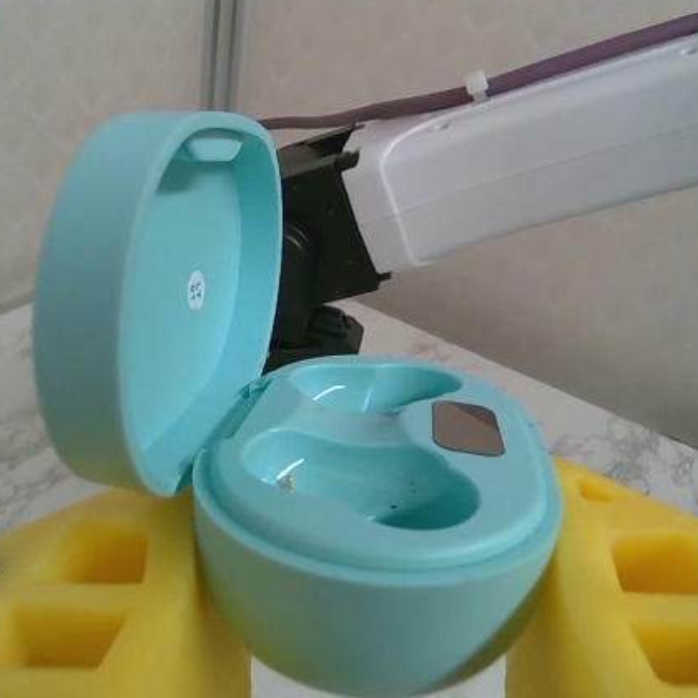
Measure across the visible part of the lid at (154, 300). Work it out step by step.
Real size ≈ 4.2 cm
Edges: (134, 486), (176, 111)
Size in the image = √((176 − 134)² + (486 − 111)²) = 377 px
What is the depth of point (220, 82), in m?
0.819
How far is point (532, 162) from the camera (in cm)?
24.9
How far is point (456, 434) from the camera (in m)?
0.079
